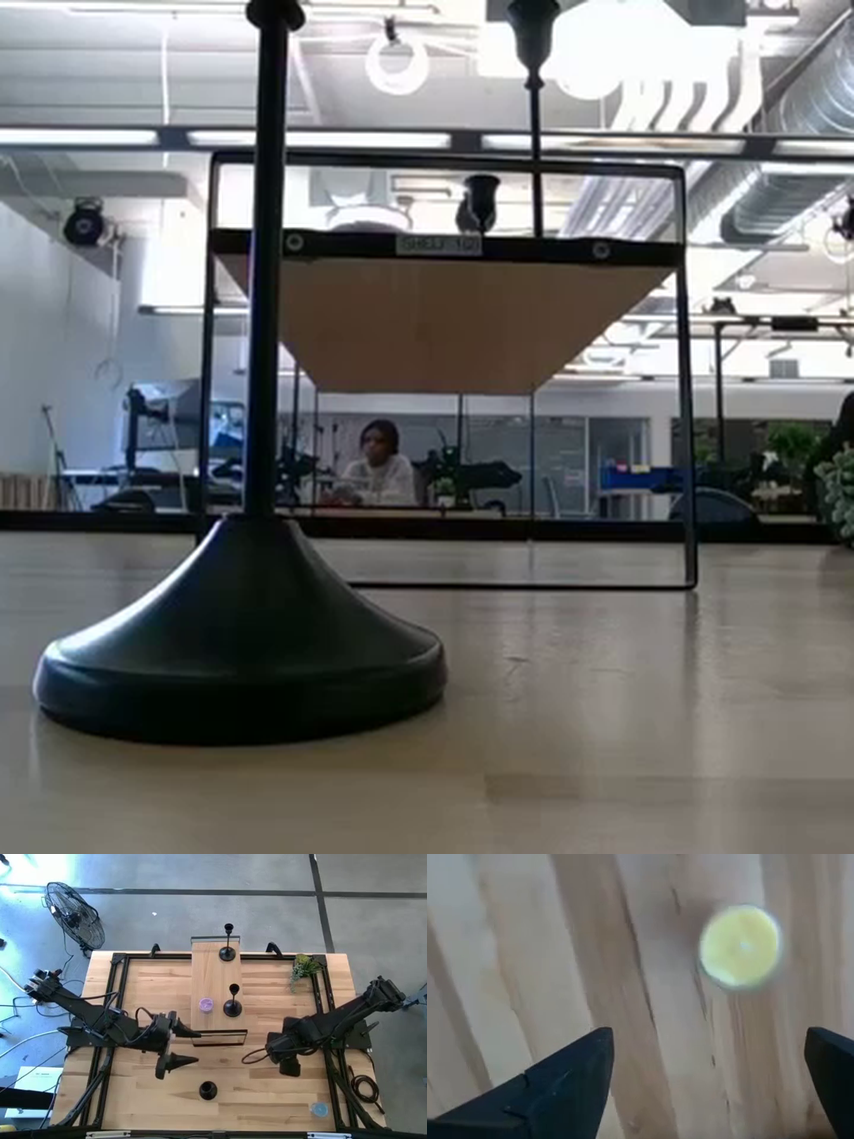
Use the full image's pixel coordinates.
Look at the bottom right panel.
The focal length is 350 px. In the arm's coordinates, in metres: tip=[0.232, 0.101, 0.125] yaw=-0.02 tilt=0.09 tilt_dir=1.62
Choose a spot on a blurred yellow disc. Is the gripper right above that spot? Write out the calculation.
Blurred yellow disc: at (739, 947)
Spot straight below the gripper: (702, 964)
Offset right in the picture ≈ 0.022 m
Offset up in the picture ≈ 0.009 m
Picture right, in the arm's axes = (cos(yaw), sin(yaw)) = (cos(-0.02), sin(-0.02)) = (1.000, -0.020)
Picture up, in the arm's axes = (-sin(yaw), cos(yaw)) = (0.020, 1.000)
Move = offset right × picture right + offset up × picture up = 0.022 × (1.000, -0.020) + 0.009 × (0.020, 1.000) = (0.022, 0.009) m
New position = tip + move = (0.232, 0.101) + (0.022, 0.009) = (0.254, 0.110) m
Length of the move = √(0.022² + 0.009²) = 0.024 m
Lined up (within 0.02 m)? 0.024 ≥ 0.02, so no
